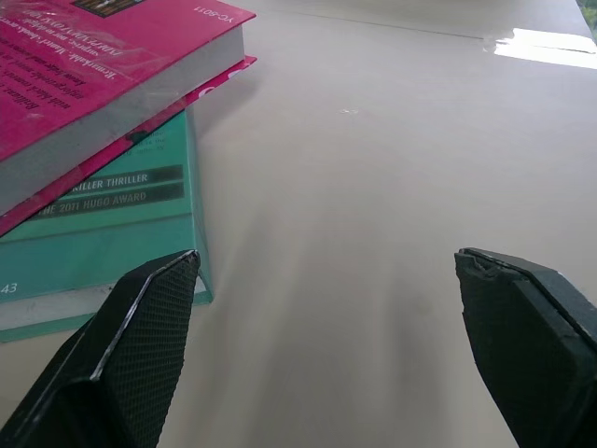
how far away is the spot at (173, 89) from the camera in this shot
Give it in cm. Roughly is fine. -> 20 centimeters
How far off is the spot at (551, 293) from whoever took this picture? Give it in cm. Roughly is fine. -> 7 centimeters
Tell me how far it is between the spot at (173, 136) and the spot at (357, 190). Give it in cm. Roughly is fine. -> 10 centimeters
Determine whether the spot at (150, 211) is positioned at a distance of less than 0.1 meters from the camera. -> no
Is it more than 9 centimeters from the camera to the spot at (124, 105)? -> yes
